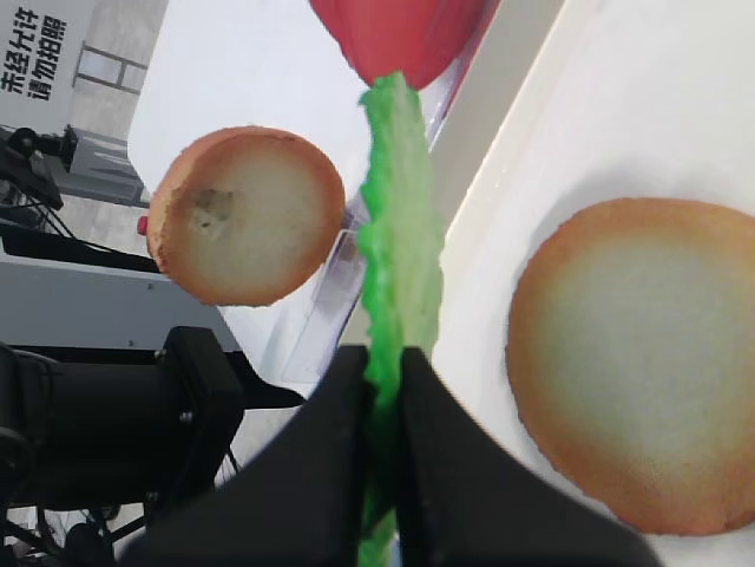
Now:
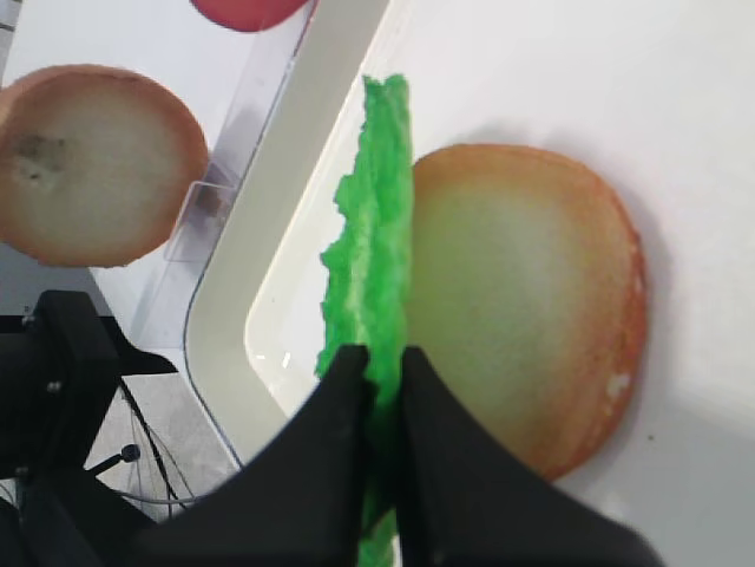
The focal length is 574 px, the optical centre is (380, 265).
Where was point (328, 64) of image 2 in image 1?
[473, 121]
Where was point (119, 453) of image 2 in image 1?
hidden
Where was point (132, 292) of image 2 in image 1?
[261, 329]
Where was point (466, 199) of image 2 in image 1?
[629, 246]
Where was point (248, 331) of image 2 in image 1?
hidden
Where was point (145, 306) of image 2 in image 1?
[275, 343]
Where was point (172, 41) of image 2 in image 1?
[305, 102]
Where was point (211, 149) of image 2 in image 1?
[348, 199]
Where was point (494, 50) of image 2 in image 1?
[646, 106]
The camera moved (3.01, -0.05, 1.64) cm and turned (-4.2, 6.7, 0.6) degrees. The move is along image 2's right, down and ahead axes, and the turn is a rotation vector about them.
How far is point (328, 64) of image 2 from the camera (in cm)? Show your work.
Same point in image 1: (473, 121)
Lens distortion: small
Corrected for the turn = (473, 121) rotated by (4.2, -6.7, -0.6) degrees = (405, 77)
Parallax in x = 405 - 328 = 77 px
Pixels from centre = 405 - 380 = 25 px
Depth = (focal length * move right - pixels from centre * move ahead) / parallax = (574 * 3.01 - 25 * 1.64) / 77 = (1727.74 - 41) / 77 = 1686.74 / 77 = 21.9 cm
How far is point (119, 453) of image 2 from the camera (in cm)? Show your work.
Same point in image 1: hidden, so can't triangulate
Estimated depth ~ 197.1 cm
